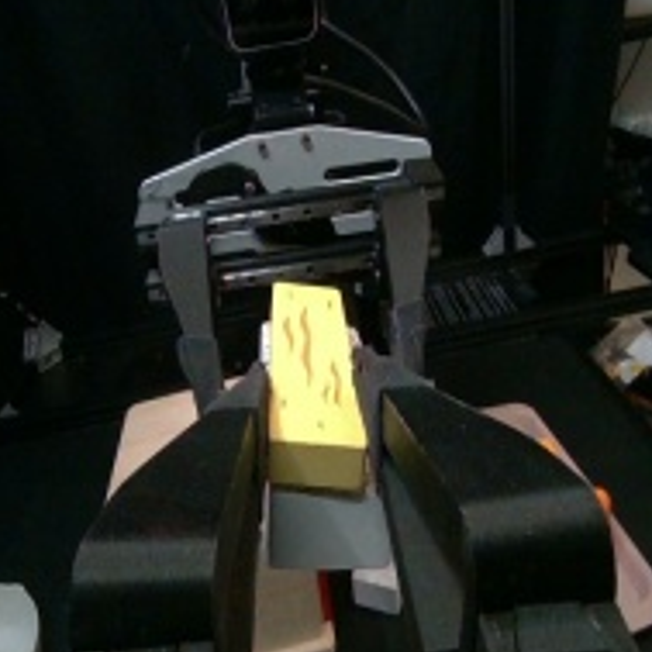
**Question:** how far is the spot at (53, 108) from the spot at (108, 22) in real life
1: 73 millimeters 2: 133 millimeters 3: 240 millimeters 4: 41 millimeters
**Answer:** 2

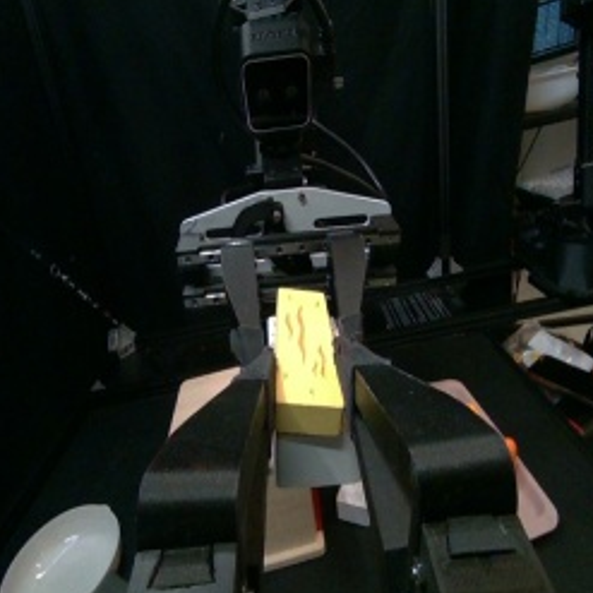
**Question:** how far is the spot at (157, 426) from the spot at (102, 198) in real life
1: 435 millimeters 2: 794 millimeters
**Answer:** 1

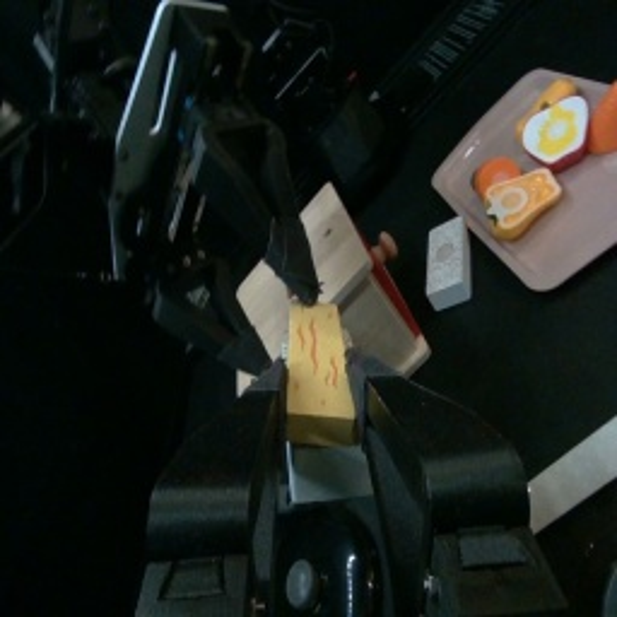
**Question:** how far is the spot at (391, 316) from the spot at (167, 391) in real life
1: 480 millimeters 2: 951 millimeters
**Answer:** 1

